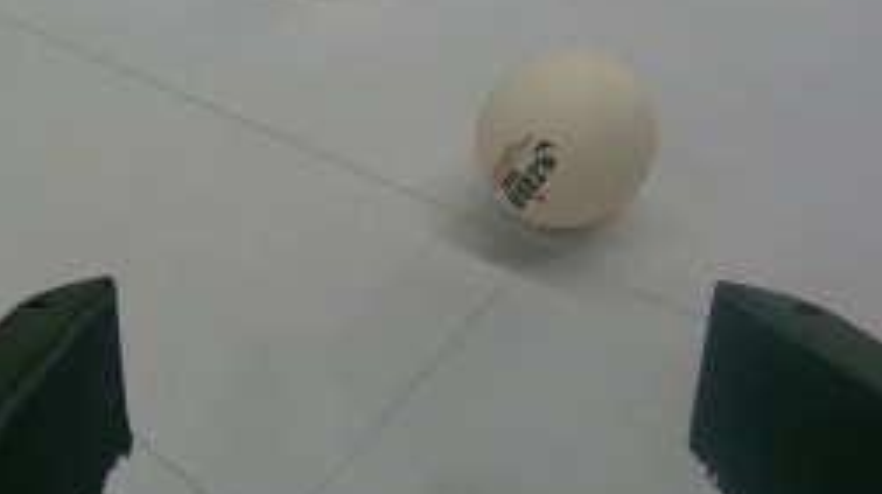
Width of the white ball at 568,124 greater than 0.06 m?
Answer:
no
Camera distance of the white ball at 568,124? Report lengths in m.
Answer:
0.155 m
